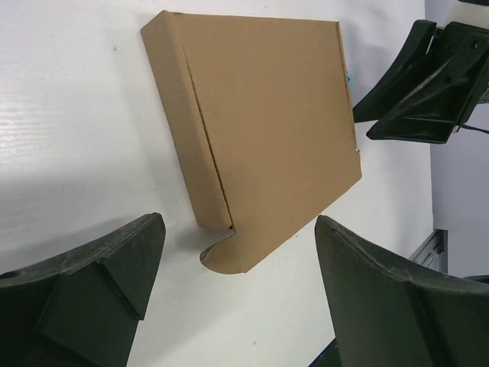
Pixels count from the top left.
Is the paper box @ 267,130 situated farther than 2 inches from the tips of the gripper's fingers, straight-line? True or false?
True.

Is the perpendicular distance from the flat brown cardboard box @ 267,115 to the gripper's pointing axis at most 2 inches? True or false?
True.

